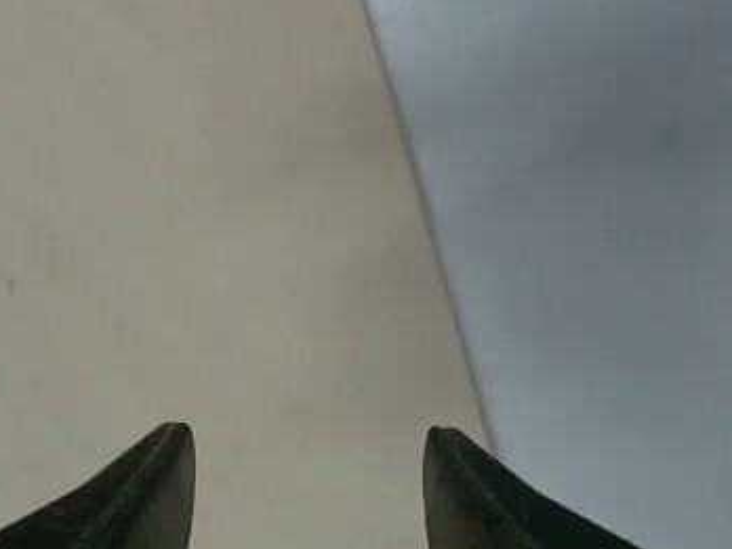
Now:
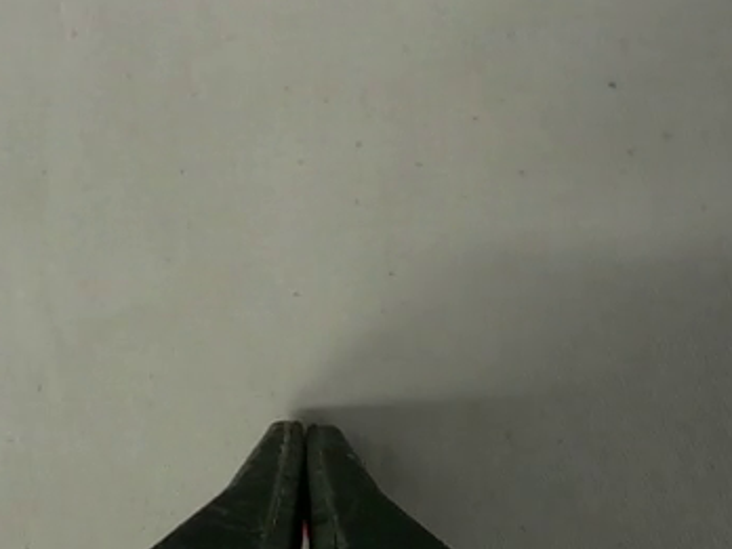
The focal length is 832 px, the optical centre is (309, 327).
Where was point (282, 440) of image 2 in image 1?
on the gripper
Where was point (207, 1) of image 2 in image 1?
out of view
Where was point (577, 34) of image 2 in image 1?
[52, 448]
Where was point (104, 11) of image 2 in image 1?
out of view
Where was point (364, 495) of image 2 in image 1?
on the gripper
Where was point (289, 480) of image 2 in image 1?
on the gripper
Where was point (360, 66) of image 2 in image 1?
out of view
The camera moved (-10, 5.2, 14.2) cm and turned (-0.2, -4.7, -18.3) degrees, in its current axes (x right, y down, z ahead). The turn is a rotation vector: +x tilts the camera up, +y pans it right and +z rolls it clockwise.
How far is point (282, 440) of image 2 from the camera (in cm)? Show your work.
Match in image 1: it moves with the camera, so can't triangulate
Estimated depth: about 13.2 cm
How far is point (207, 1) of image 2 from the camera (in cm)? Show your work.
Match in image 1: out of view, so can't triangulate
Estimated depth: about 12.7 cm
